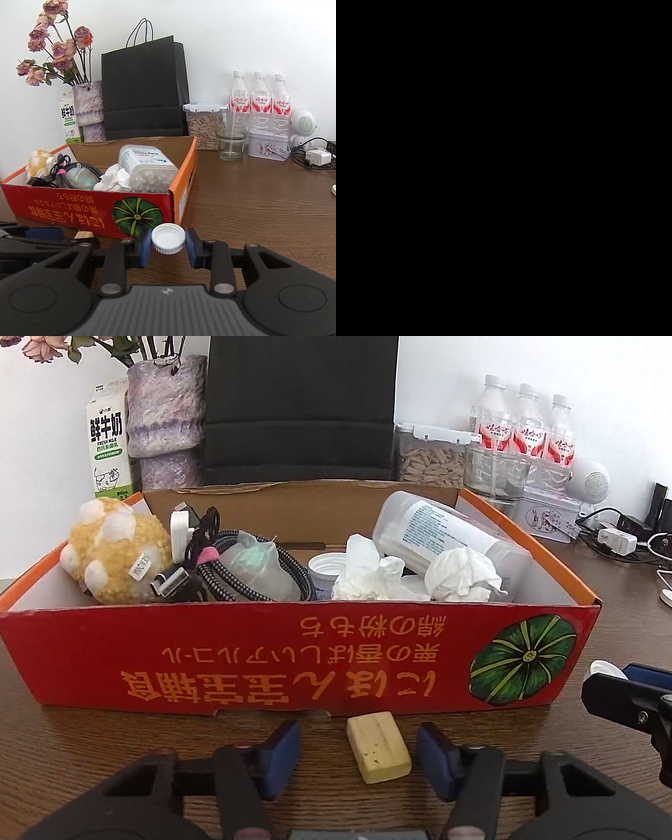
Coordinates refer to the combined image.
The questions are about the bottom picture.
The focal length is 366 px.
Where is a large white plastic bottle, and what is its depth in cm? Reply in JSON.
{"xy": [436, 533], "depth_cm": 19.2}
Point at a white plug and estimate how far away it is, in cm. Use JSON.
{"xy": [181, 531], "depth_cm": 16.6}
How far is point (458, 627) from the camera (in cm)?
14.9
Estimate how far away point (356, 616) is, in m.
0.141
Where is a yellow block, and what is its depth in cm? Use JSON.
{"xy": [378, 747], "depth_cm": 15.5}
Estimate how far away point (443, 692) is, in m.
0.175
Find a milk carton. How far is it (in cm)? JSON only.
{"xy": [109, 445], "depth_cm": 40.7}
